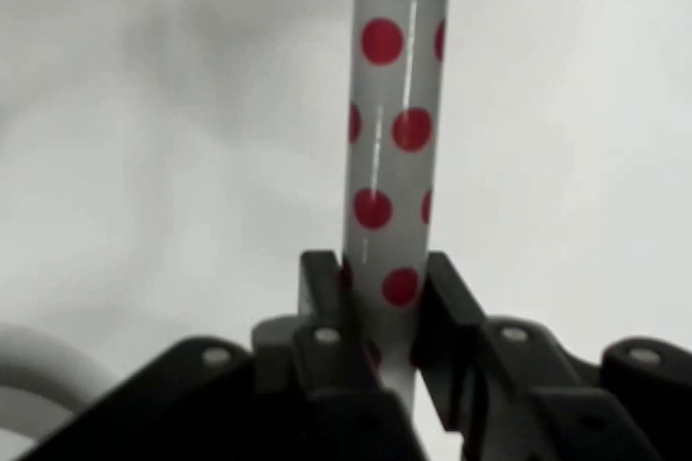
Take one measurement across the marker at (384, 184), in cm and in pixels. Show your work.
Real span ≈ 1.6 cm
Endpoints: (346, 182), (433, 188)
Apparent span = √((433 - 346)² + (188 - 182)²) = 87 px
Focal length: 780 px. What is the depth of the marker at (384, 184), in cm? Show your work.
Depth = focal length × real span / apparent span = 780 × 1.6 / 87 = 14.3 cm
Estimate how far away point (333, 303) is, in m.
0.143
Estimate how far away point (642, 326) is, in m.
0.385
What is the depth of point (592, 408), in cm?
10.0
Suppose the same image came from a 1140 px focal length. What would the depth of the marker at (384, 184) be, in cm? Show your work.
Depth = focal length × real span / apparent span = 1140 × 1.6 / 87 = 21.0 cm
